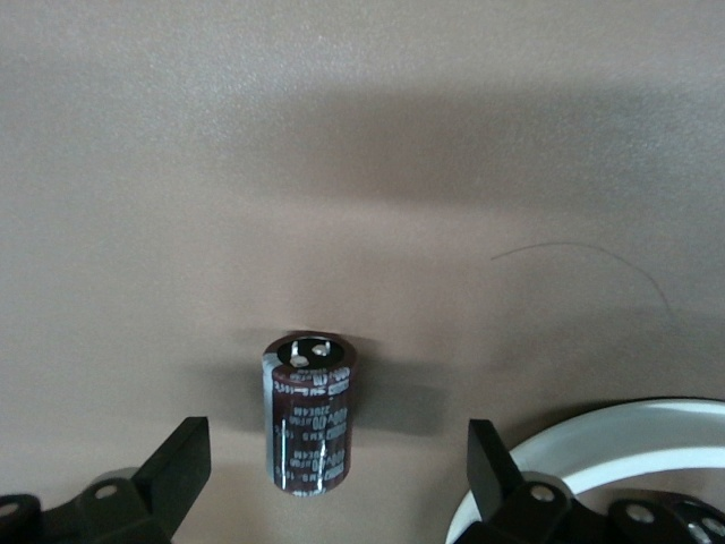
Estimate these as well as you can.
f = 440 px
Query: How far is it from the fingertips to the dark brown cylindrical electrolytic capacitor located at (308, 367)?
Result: 46 mm
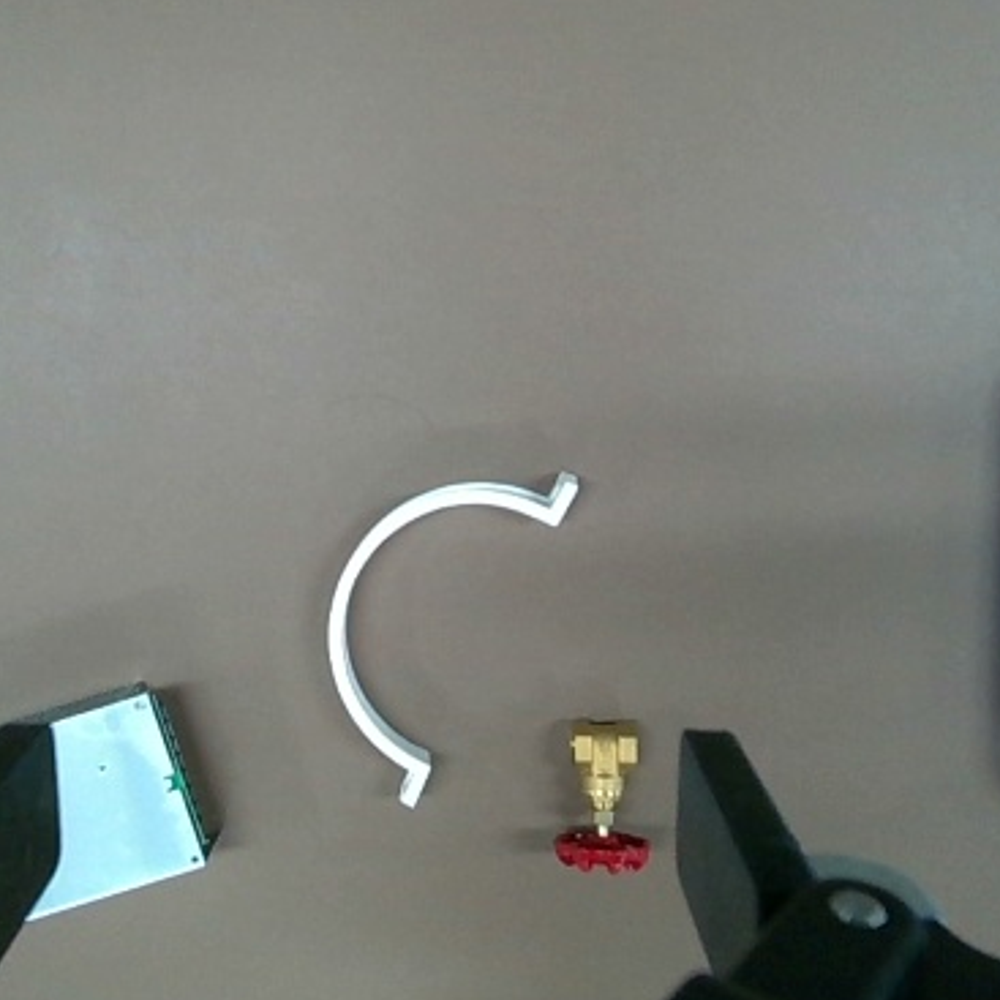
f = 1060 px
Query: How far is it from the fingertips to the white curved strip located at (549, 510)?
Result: 405 mm
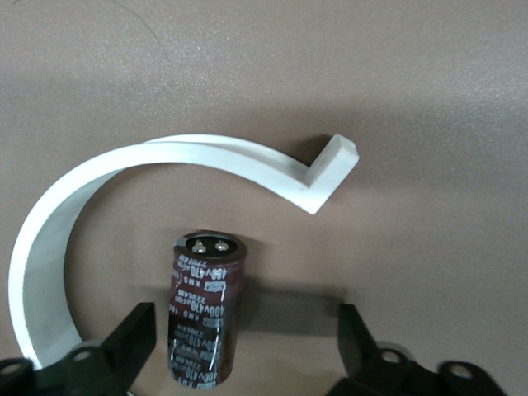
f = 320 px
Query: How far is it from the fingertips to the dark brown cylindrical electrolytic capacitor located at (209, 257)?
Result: 61 mm
